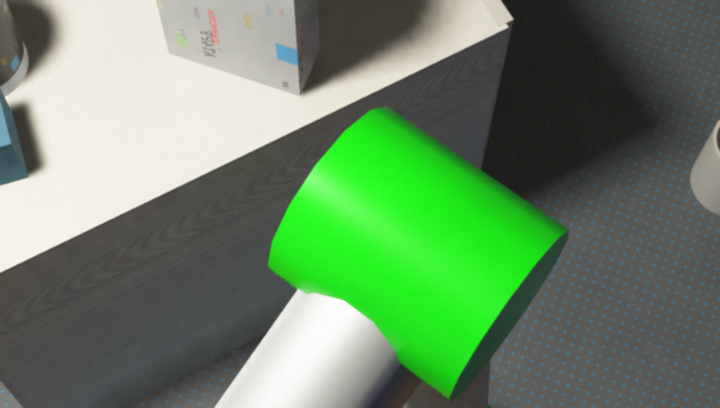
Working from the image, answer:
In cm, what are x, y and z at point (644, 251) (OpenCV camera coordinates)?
(26.5, 4.4, 127.1)

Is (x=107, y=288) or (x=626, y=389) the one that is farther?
(x=626, y=389)

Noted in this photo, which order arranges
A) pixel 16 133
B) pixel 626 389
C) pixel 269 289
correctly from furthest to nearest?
pixel 626 389 → pixel 269 289 → pixel 16 133

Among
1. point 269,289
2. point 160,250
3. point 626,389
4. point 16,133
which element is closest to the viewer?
point 16,133

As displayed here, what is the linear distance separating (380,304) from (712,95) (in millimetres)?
942

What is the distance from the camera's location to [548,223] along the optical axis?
479 millimetres

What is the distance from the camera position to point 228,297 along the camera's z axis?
111.0 centimetres

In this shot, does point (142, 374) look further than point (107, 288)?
Yes

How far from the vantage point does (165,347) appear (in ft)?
3.719

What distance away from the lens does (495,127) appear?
1.320 meters

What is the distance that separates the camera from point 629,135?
1318mm

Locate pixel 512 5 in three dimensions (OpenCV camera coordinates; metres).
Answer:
(0.154, -0.200, 1.374)

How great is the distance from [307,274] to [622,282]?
2.692ft

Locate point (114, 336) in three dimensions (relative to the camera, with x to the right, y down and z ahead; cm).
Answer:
(-19.0, 10.2, 105.3)

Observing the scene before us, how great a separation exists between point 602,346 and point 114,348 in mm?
443

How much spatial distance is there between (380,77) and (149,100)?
0.156 meters

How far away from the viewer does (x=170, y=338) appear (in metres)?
1.121

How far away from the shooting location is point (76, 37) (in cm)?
92.9

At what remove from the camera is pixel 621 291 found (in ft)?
4.117

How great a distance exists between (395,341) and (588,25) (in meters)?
0.945

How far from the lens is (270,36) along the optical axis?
850 millimetres

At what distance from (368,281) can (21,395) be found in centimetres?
67.2

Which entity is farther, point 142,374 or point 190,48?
point 142,374
